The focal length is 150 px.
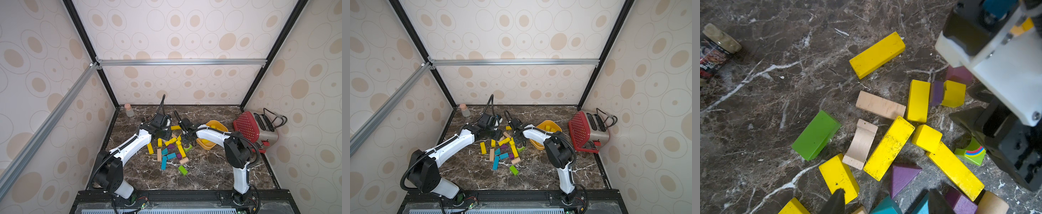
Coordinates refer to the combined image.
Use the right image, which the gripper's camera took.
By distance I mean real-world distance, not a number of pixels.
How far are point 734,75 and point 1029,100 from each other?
1.189ft

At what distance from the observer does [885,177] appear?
22.6cm

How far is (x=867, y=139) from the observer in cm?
22.5

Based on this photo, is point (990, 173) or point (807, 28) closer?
point (990, 173)

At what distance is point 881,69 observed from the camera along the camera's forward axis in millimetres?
253

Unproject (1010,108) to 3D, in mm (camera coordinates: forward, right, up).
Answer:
(96, 99, -1)

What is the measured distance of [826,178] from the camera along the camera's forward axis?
0.202 metres

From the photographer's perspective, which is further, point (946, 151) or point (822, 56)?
point (822, 56)

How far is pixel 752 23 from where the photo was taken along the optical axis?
0.273 metres

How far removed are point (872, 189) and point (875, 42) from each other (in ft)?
0.729

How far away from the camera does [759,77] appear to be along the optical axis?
0.258 metres

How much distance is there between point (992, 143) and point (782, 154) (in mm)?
264

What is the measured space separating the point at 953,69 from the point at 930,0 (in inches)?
5.47

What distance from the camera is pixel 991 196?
19.5cm

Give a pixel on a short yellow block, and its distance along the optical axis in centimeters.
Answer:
[839,178], 20.1 centimeters

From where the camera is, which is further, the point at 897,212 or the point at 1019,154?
the point at 897,212

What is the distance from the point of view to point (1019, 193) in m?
0.213

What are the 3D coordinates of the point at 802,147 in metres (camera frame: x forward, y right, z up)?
(0.209, -0.090, -0.051)
